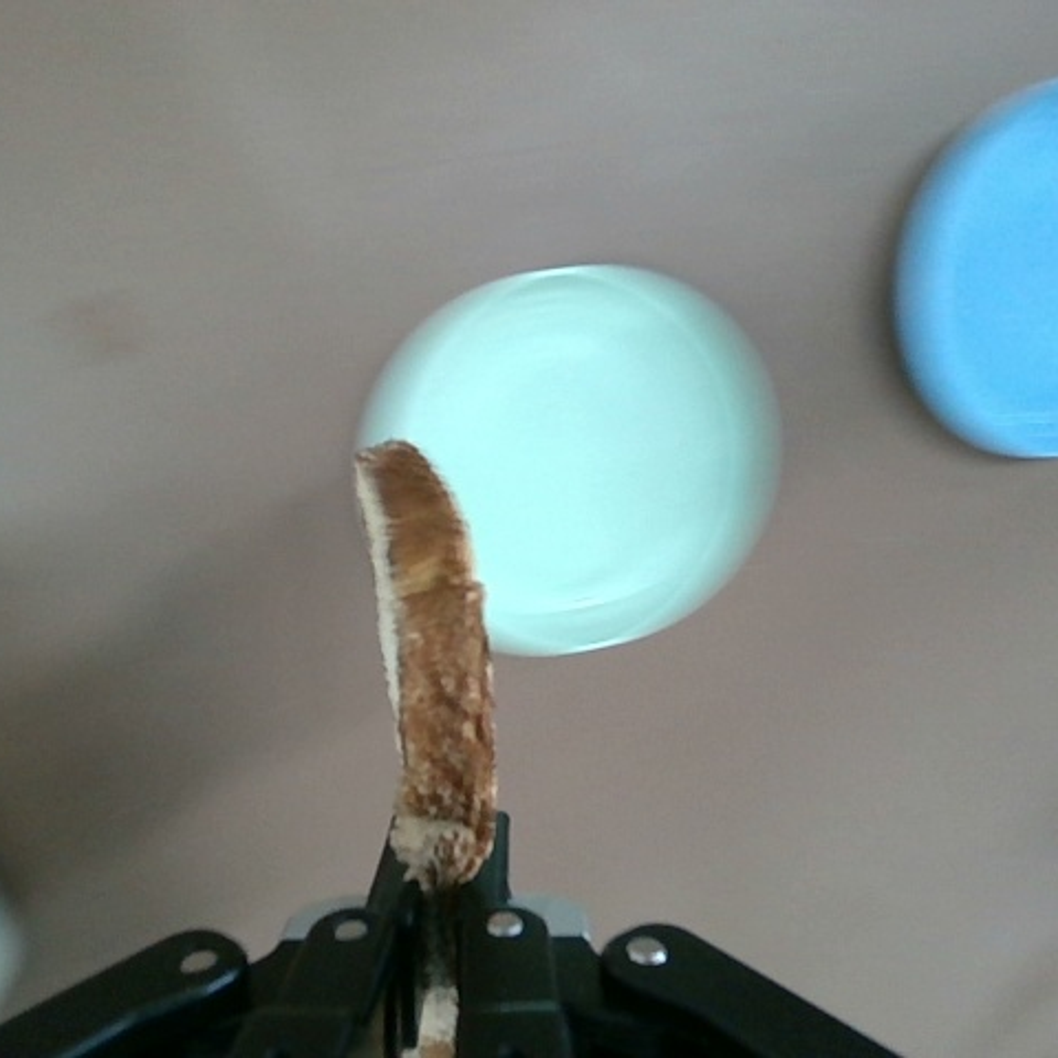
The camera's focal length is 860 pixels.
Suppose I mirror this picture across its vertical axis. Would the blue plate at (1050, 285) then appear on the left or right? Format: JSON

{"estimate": "left"}

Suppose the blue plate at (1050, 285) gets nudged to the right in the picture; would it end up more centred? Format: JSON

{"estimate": "no"}

